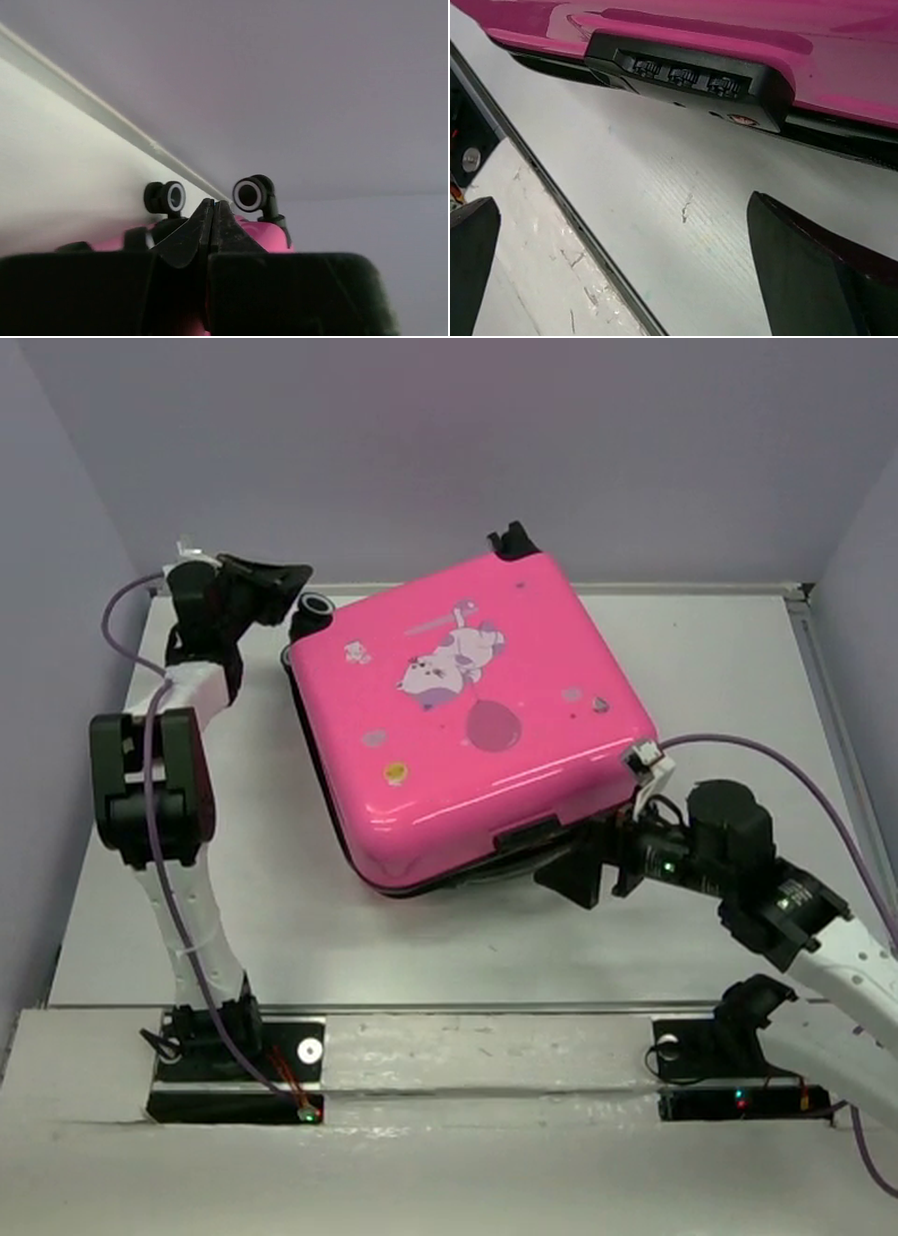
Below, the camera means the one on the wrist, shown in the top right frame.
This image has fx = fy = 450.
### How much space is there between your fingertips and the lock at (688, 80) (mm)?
48 mm in a straight line.

